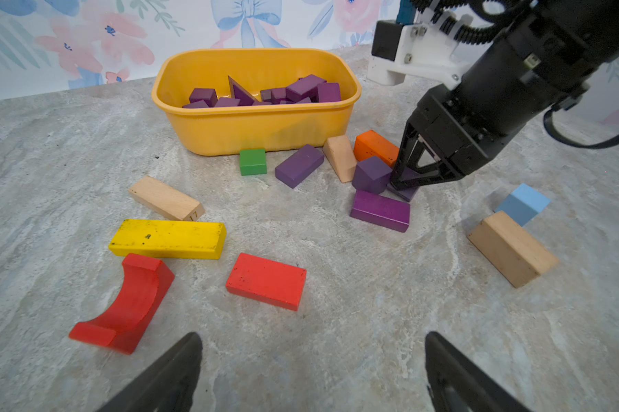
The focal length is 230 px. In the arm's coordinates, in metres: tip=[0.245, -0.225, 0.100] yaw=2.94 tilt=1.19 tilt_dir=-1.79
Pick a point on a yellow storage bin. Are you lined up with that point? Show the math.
Yellow storage bin: pixel (261, 124)
Where the gripper would land if it went straight down: (307, 375)
Error right in the picture: about -0.059 m
Error up in the picture: about 0.217 m
Picture right, in the arm's axes = (cos(yaw), sin(yaw)) = (cos(2.94), sin(2.94)) = (-0.980, 0.200)
Picture up, in the arm's axes = (-sin(yaw), cos(yaw)) = (-0.200, -0.980)
Move = error right * picture right + error up * picture up = -0.059 * (-0.980, 0.200) + 0.217 * (-0.200, -0.980) = (0.014, -0.224) m
Target = tip + move = (0.245, -0.225) + (0.014, -0.224) = (0.259, -0.449) m
Length of the move = sqrt(0.014^2 + (-0.224)^2) = 0.224 m
Lined up (within 0.02 m)? 0.224 >= 0.02, so no
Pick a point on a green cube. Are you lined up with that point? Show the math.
Green cube: pixel (252, 162)
Where the gripper would land if it went straight down: (307, 375)
Error right in the picture: about -0.068 m
Error up in the picture: about 0.193 m
Picture right, in the arm's axes = (cos(yaw), sin(yaw)) = (cos(2.94), sin(2.94)) = (-0.980, 0.200)
Picture up, in the arm's axes = (-sin(yaw), cos(yaw)) = (-0.200, -0.980)
Move = error right * picture right + error up * picture up = -0.068 * (-0.980, 0.200) + 0.193 * (-0.200, -0.980) = (0.028, -0.203) m
Target = tip + move = (0.245, -0.225) + (0.028, -0.203) = (0.273, -0.428) m
Length of the move = sqrt(0.028^2 + (-0.203)^2) = 0.205 m
Lined up (within 0.02 m)? 0.205 >= 0.02, so no
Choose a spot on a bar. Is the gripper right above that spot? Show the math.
Bar: pixel (299, 165)
Where the gripper would land if it went straight down: (307, 375)
Error right in the picture: about -0.014 m
Error up in the picture: about 0.191 m
Picture right, in the arm's axes = (cos(yaw), sin(yaw)) = (cos(2.94), sin(2.94)) = (-0.980, 0.200)
Picture up, in the arm's axes = (-sin(yaw), cos(yaw)) = (-0.200, -0.980)
Move = error right * picture right + error up * picture up = -0.014 * (-0.980, 0.200) + 0.191 * (-0.200, -0.980) = (-0.024, -0.190) m
Target = tip + move = (0.245, -0.225) + (-0.024, -0.190) = (0.221, -0.415) m
Length of the move = sqrt((-0.024)^2 + (-0.190)^2) = 0.192 m
Lined up (within 0.02 m)? 0.192 >= 0.02, so no
